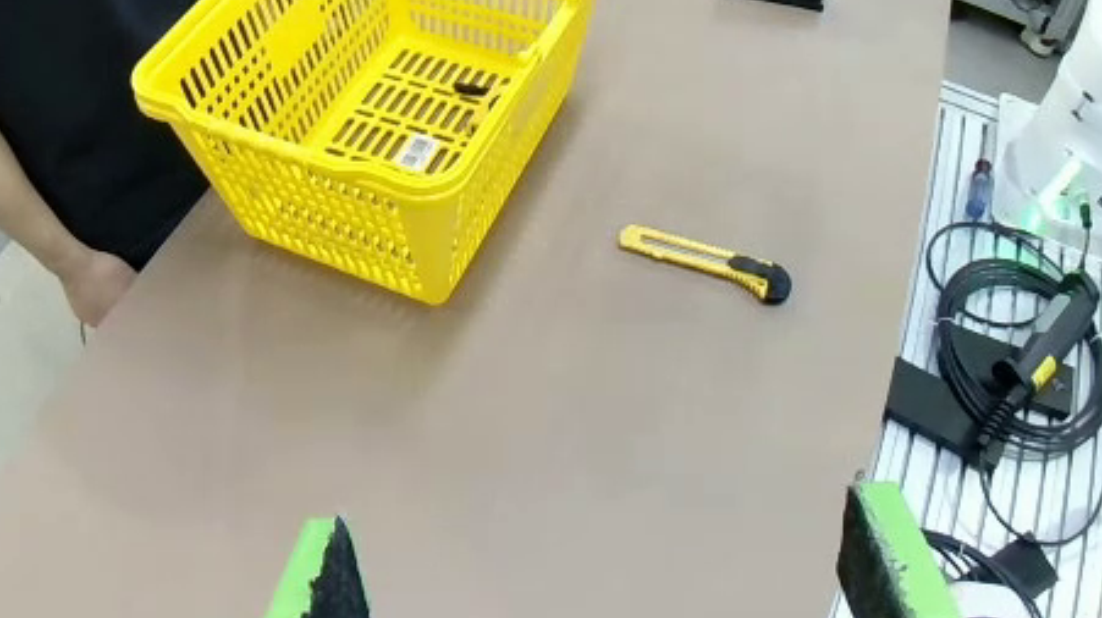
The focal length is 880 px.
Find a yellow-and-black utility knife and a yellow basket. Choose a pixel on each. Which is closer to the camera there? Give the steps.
Yellow-and-black utility knife: pixel (761, 277), depth ≈ 69.4 cm
Yellow basket: pixel (365, 86), depth ≈ 81.6 cm
Compare the depths: 69.4 < 81.6
Closer: yellow-and-black utility knife
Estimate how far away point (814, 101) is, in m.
0.839
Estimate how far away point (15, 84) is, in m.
0.694
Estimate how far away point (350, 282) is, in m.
0.693
